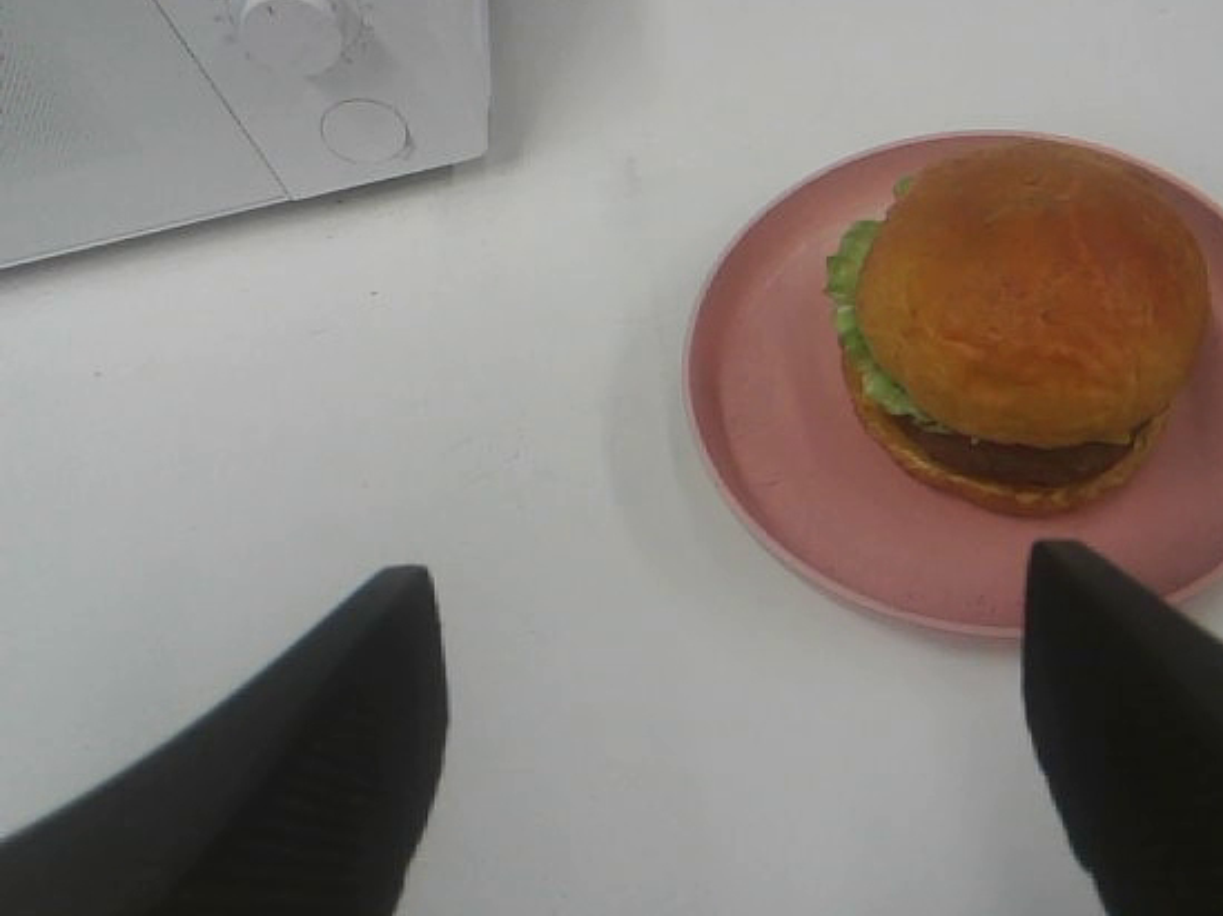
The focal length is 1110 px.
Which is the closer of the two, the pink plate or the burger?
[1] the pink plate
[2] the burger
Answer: 2
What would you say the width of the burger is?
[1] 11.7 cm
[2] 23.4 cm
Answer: 1
